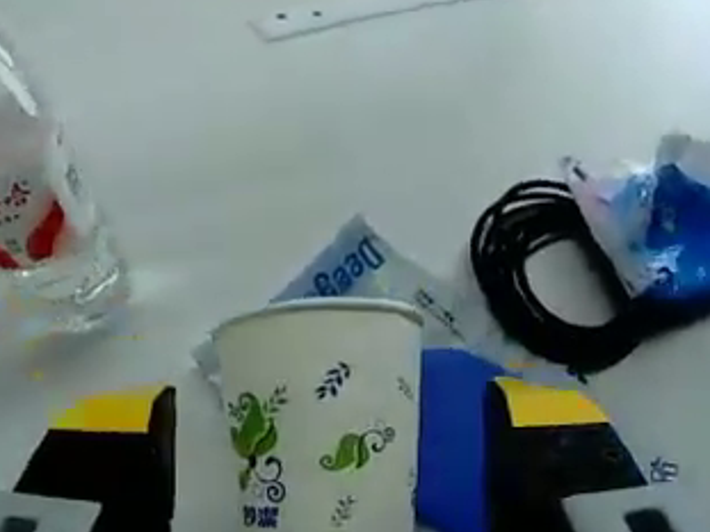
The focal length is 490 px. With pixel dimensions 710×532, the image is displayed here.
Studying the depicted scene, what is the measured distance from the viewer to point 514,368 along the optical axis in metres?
0.211

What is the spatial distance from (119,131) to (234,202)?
4.60 inches

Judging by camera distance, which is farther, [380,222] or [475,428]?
[380,222]

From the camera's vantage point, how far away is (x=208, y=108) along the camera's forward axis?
321mm

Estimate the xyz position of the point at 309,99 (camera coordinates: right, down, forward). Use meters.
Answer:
(-0.032, -0.119, 0.330)

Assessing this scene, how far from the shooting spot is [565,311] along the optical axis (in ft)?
0.776

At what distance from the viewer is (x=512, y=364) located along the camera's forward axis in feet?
0.696

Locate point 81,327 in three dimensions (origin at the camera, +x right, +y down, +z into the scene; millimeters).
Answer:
(-134, 35, 211)

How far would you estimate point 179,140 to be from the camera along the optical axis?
0.984 feet

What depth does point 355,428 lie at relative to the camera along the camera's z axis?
12.2 centimetres

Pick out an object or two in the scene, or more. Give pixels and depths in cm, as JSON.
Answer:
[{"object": "paper cup", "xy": [323, 428], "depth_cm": 12.1}, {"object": "blue packet", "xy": [450, 450], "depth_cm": 18.4}, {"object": "table", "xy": [291, 115], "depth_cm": 31.9}]

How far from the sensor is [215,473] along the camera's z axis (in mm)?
185

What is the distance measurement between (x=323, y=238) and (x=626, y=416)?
0.607 ft

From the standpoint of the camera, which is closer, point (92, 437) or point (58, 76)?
point (92, 437)

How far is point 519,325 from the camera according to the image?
0.709 feet

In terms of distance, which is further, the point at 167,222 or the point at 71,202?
the point at 167,222

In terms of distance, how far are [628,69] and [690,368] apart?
0.308 m

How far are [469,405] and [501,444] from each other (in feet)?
0.363
